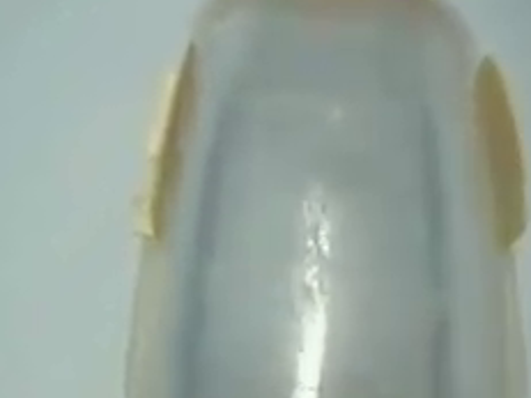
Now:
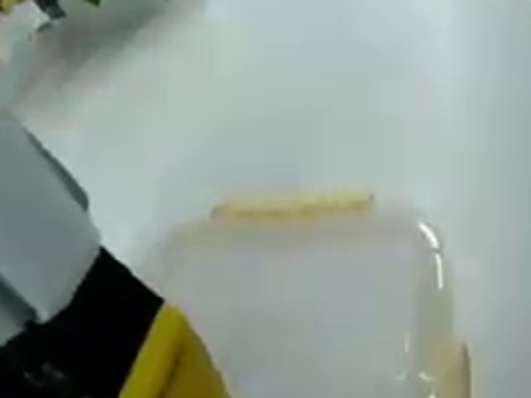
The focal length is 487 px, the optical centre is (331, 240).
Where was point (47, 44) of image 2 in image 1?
out of view
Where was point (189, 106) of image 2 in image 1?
out of view
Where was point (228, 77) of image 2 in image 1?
out of view
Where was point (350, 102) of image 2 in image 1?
out of view
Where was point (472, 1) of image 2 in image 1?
out of view
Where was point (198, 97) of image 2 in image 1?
out of view
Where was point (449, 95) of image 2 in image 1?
out of view
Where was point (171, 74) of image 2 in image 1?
out of view
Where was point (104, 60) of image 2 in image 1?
out of view
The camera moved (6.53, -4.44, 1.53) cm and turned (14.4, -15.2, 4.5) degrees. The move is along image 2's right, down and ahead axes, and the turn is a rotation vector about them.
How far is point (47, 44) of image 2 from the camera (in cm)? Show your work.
Match in image 1: out of view, so can't triangulate
Depth ≈ 62.8 cm
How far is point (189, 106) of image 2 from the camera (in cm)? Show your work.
Match in image 1: out of view, so can't triangulate
Depth ≈ 38.0 cm
